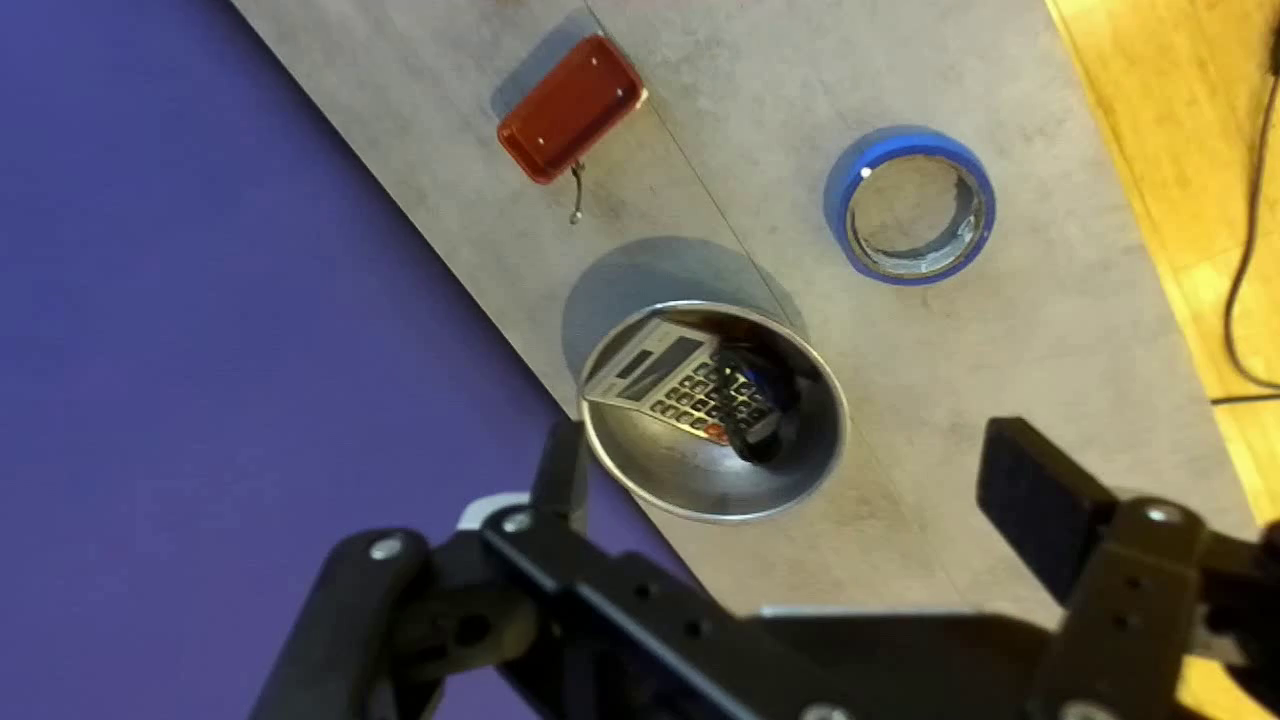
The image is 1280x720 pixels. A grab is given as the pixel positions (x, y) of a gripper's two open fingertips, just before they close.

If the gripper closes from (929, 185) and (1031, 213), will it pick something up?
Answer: Yes

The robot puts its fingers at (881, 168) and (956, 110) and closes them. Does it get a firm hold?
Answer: No

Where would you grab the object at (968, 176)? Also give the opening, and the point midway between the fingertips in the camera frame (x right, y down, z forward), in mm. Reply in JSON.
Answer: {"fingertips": [[812, 217], [873, 209]], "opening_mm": 39, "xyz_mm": [132, -100, 488]}

